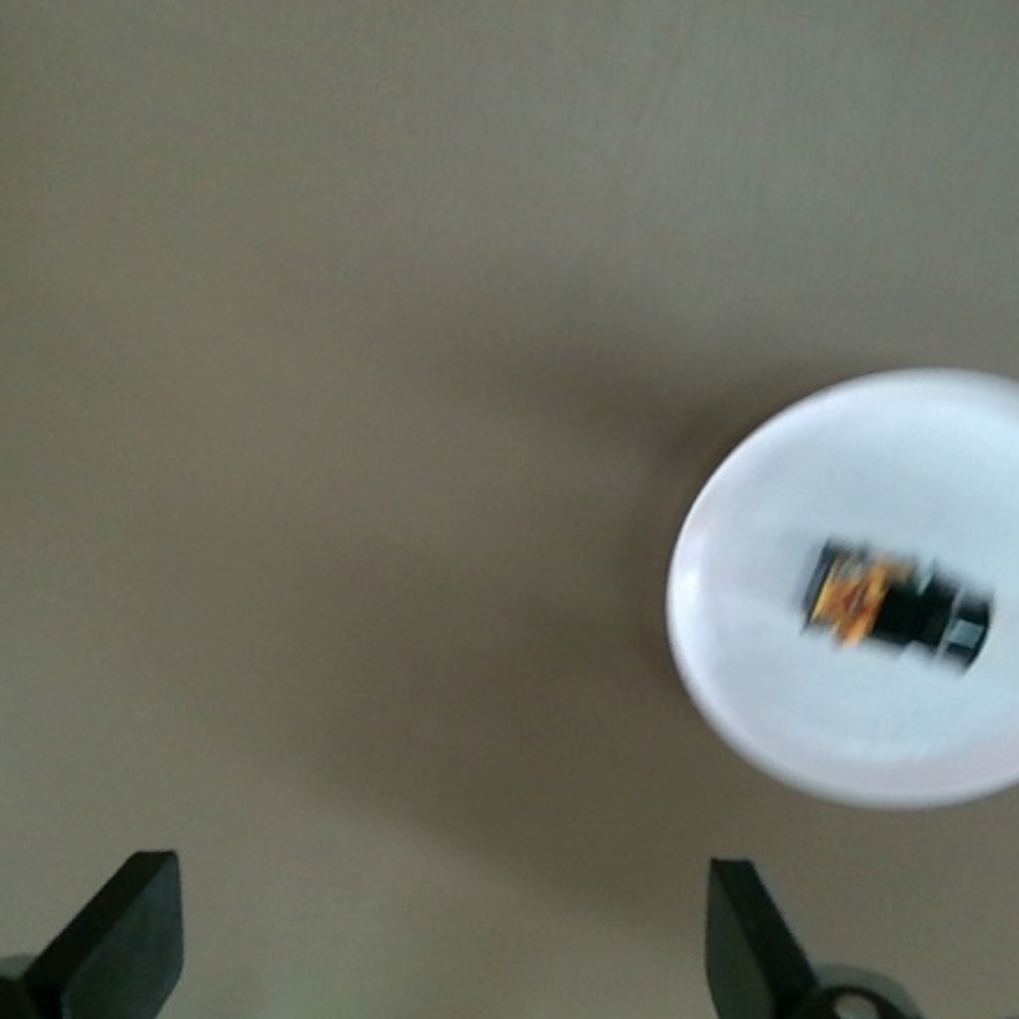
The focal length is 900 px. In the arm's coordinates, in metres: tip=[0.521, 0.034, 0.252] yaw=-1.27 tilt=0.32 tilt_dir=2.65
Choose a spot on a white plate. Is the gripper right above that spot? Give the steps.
White plate: at (962, 470)
Where the gripper would land: (611, 505)
Error right in the image ≈ 0.137 m
Error up in the image ≈ 0.024 m
Image right, in the arm's axes = (cos(yaw), sin(yaw)) = (cos(-1.27), sin(-1.27)) = (0.296, -0.955)
Image up, in the arm's axes = (-sin(yaw), cos(yaw)) = (0.955, 0.296)
Move = error right × image right + error up × image up = 0.137 × (0.296, -0.955) + 0.024 × (0.955, 0.296) = (0.063, -0.124) m
Target = tip + move = (0.521, 0.034) + (0.063, -0.124) = (0.584, -0.090) m
Distance to move = √(0.063² + (-0.124)²) = 0.139 m
Lined up (within 0.02 m)? 0.139 ≥ 0.02, so no
